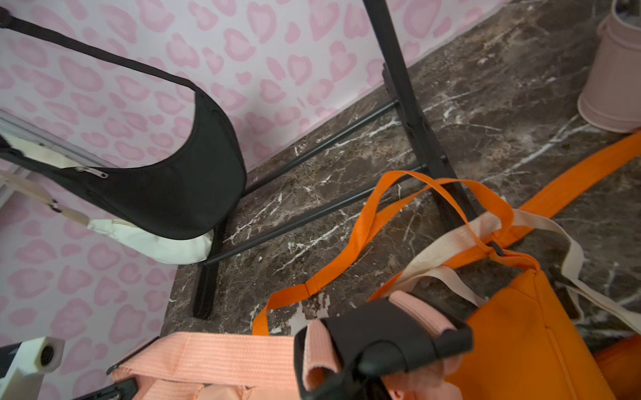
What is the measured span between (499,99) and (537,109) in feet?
0.155

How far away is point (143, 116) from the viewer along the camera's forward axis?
0.597 metres

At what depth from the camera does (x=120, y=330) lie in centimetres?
64.3

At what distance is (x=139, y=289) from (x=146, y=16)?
68.9cm

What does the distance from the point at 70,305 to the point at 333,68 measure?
2.811 feet

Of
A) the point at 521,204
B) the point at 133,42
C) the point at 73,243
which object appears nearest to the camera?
the point at 521,204

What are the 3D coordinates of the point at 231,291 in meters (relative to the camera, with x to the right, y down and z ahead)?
(-0.175, 0.174, 0.462)

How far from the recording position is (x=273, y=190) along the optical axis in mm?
524

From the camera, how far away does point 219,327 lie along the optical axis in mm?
439

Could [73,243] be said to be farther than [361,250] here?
Yes

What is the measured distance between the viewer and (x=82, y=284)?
600mm

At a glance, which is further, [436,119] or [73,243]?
[73,243]

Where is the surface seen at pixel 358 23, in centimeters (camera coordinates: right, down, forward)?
(8.2, -32.9, 44.4)

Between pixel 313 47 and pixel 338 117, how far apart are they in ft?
0.484

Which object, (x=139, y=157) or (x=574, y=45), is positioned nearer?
(x=574, y=45)

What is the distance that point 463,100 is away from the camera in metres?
0.351

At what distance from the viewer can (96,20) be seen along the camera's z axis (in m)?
0.439

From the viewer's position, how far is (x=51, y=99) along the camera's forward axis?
0.547m

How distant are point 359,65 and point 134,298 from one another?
883 mm

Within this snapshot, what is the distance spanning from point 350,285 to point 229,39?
0.504 metres

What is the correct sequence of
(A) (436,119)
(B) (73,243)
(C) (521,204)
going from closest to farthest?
(C) (521,204) → (A) (436,119) → (B) (73,243)

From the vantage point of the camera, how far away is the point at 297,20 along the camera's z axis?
441mm

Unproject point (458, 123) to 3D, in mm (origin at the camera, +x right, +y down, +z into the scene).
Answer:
(213, -109, 337)
